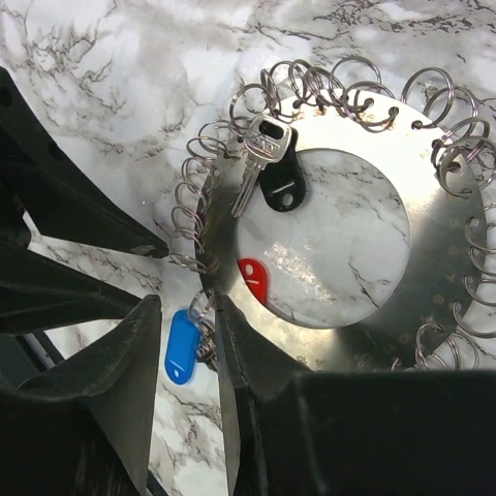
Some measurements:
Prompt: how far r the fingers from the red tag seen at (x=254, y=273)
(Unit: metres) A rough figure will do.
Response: 0.08

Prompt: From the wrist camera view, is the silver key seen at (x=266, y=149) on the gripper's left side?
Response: no

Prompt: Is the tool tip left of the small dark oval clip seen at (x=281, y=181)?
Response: yes

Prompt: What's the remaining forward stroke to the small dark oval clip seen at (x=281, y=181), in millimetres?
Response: 73

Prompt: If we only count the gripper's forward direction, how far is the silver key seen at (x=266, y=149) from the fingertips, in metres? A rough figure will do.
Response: 0.09

